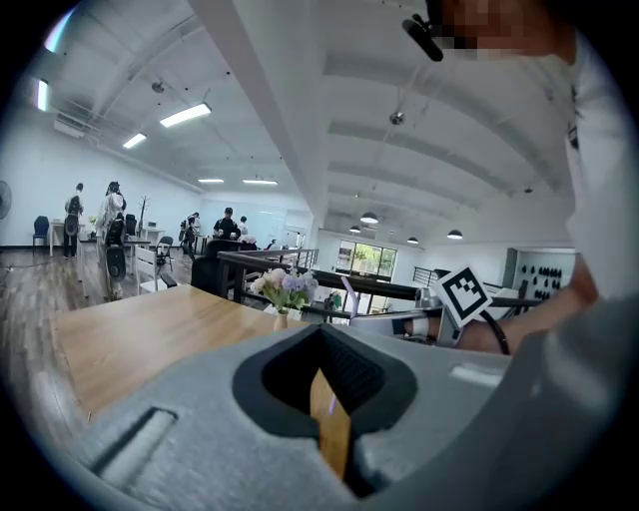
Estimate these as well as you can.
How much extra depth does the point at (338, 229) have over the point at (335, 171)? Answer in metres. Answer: 1.91
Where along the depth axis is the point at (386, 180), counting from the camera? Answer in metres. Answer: 4.27
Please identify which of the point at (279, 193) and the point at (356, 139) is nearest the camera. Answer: point at (356, 139)
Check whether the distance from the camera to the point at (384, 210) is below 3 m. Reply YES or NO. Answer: NO
